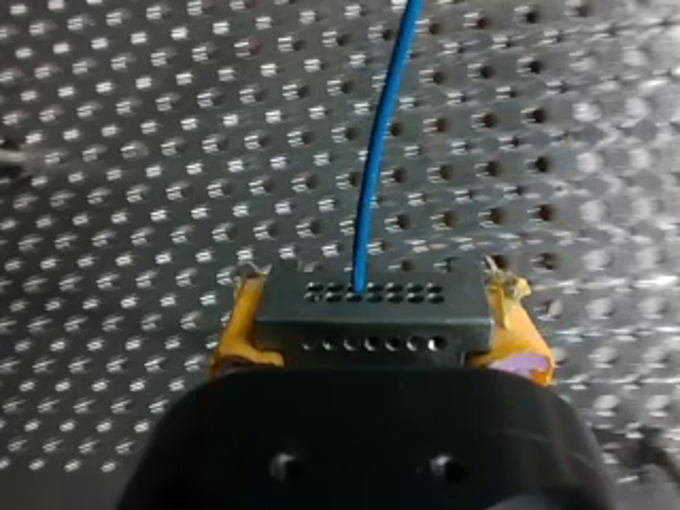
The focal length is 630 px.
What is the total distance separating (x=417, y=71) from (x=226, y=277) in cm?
12.5

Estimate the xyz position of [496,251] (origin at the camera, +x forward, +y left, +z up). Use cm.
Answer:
(26.4, -6.6, 0.1)

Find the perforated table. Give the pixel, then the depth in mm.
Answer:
[668, 160], 246 mm

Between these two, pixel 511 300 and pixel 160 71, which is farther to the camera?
pixel 160 71

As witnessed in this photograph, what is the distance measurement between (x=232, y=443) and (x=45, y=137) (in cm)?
27.7

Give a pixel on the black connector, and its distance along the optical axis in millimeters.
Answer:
(368,309), 117 millimeters

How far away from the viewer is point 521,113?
258 mm

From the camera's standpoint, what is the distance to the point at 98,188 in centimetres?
30.5

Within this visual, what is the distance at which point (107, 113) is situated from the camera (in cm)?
30.1

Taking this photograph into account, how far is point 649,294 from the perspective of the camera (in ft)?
0.822

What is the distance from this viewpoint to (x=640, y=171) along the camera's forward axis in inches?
9.80

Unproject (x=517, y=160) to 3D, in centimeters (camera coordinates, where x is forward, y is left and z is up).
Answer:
(26.0, -7.3, 3.9)

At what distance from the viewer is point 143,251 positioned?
0.990 ft

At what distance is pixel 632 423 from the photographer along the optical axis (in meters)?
0.255

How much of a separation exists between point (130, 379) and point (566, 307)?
202 millimetres

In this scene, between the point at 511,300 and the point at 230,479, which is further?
the point at 511,300

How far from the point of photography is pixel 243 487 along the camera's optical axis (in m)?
0.070
